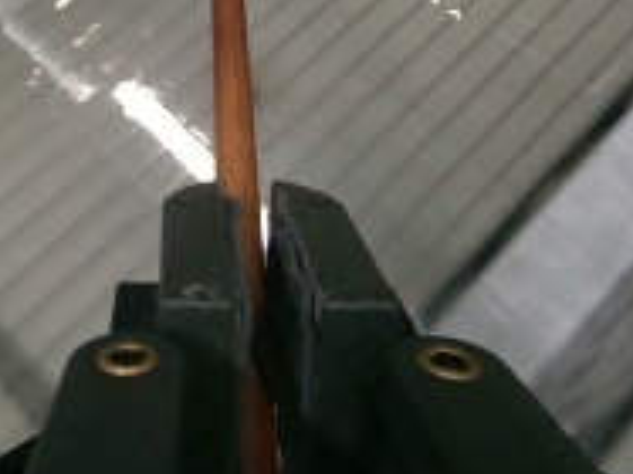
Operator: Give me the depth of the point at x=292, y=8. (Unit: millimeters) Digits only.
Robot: 222
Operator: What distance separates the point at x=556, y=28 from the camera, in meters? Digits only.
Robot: 0.230
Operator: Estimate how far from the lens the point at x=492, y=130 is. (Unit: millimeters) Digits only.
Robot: 216
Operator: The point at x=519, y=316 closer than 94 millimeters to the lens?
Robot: No.
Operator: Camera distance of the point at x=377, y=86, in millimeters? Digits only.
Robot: 217
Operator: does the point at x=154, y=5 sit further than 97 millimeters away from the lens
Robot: Yes.
